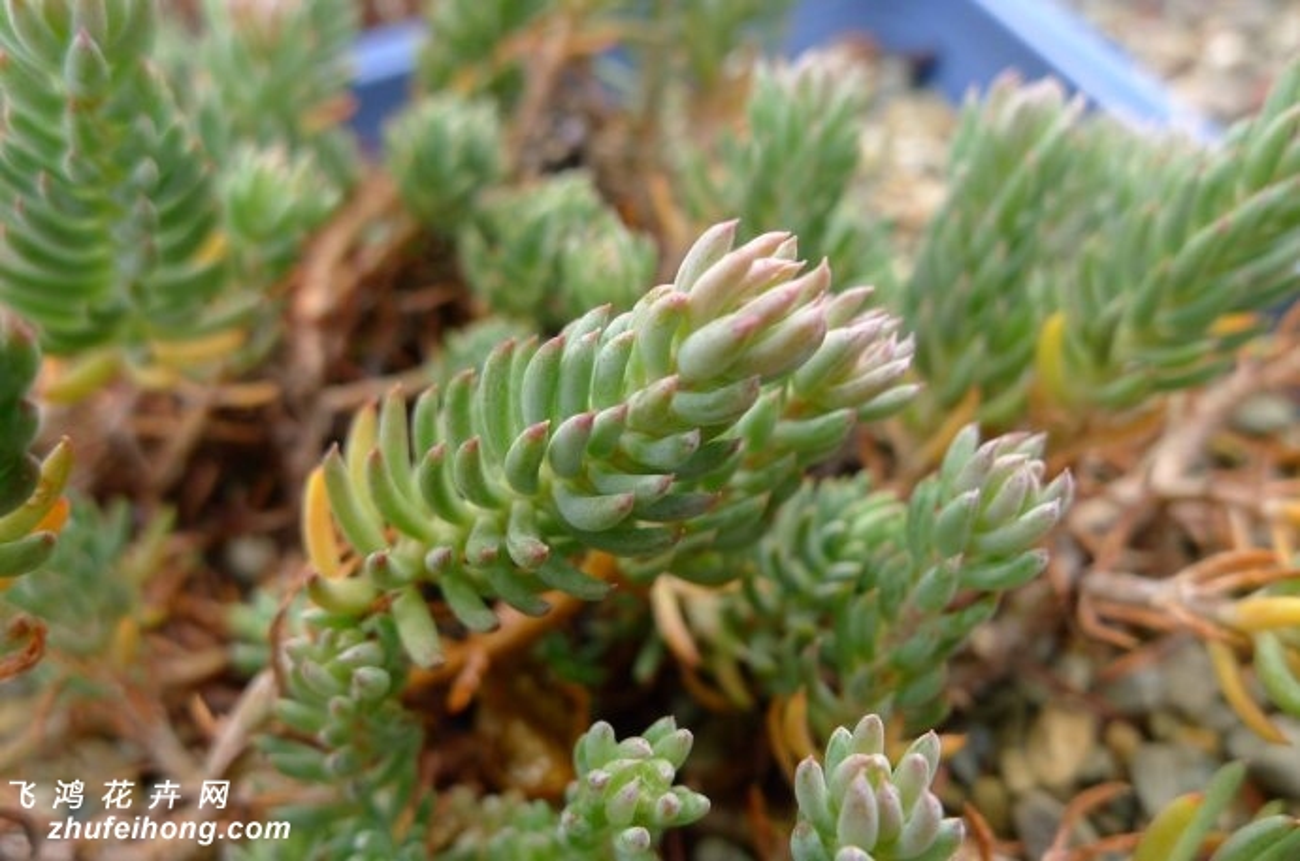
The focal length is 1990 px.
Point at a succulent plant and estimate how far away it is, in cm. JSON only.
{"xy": [603, 439], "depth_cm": 18.2}
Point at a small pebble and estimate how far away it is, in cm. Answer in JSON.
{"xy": [1169, 773], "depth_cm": 23.6}
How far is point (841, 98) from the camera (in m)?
0.250
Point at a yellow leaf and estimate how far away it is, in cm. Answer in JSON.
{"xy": [319, 528], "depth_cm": 20.5}
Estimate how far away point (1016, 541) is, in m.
0.194
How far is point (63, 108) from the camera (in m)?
0.219
